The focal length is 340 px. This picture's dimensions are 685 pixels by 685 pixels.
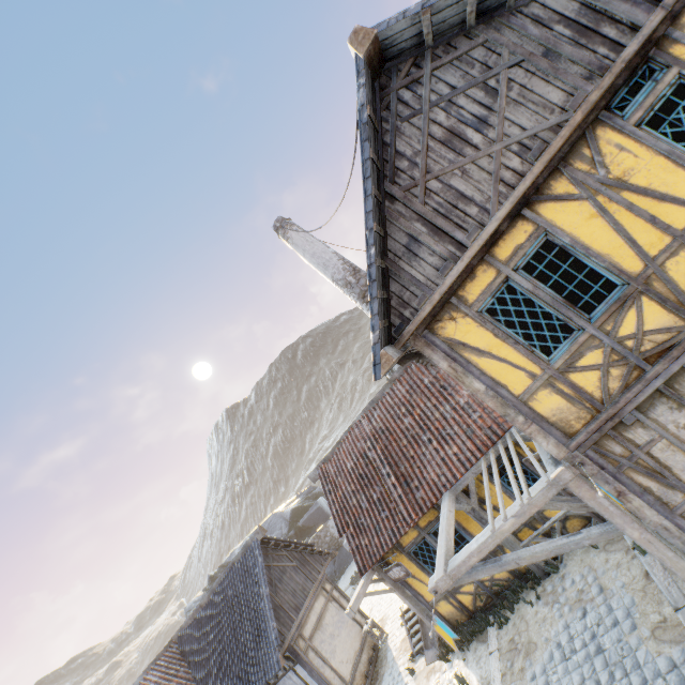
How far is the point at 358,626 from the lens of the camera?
1273 cm

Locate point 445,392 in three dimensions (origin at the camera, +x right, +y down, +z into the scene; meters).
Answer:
(2.90, 1.40, 9.61)

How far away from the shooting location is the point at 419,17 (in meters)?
4.39

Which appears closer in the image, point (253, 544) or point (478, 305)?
point (478, 305)

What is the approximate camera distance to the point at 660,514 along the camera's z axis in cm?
488

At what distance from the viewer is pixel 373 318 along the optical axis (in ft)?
16.3

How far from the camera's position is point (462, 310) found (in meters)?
5.41

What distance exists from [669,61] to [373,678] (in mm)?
16695

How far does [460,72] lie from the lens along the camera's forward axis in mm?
4805

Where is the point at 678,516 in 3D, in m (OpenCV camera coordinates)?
(4.71, 2.44, 4.81)

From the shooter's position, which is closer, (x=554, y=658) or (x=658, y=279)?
(x=658, y=279)

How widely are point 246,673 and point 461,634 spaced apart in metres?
7.12

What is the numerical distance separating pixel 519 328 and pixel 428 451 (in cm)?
535

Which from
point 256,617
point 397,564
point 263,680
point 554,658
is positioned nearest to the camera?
point 554,658

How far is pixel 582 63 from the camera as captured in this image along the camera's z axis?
432 cm

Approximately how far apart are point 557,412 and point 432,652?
347 inches

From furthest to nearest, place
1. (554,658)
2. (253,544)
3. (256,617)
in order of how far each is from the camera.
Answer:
1. (253,544)
2. (256,617)
3. (554,658)

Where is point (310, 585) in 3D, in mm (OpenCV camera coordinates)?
(-1196, 9226, 12977)

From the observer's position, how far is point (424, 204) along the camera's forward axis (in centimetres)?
515

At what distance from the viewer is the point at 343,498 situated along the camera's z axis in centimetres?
1112

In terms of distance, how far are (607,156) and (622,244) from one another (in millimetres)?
1187

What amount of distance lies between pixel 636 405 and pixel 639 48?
14.8 feet

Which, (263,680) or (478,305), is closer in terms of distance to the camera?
(478,305)
